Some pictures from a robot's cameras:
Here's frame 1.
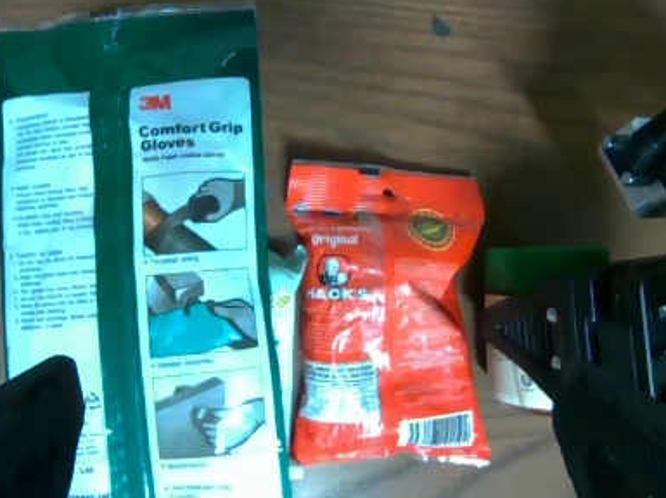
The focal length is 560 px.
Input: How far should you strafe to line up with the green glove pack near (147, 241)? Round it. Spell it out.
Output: Eight centimetres to the left.
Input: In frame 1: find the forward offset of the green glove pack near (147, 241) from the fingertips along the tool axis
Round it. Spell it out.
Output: Sixteen centimetres.
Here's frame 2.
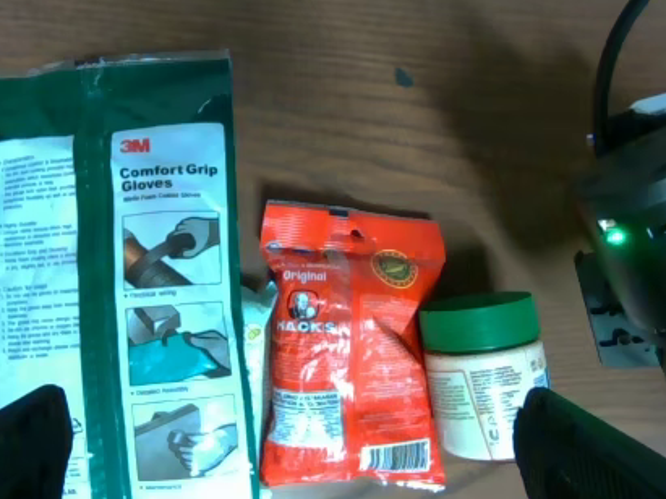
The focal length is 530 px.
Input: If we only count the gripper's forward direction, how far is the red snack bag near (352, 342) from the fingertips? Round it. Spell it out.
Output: Seventeen centimetres.
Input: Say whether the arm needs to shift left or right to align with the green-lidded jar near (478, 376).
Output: Right.
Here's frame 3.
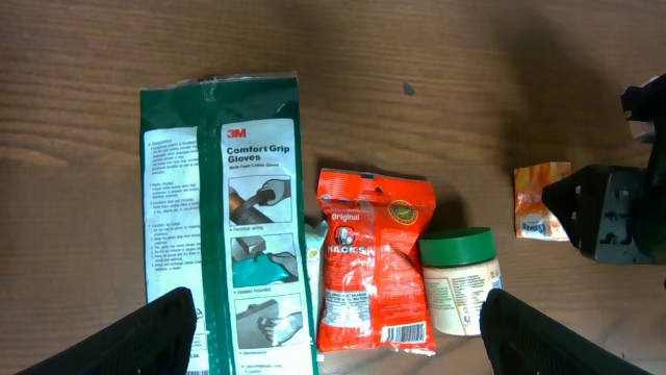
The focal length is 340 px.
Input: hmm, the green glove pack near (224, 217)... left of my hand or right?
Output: Left.
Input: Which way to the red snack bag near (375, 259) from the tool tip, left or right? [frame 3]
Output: Right.
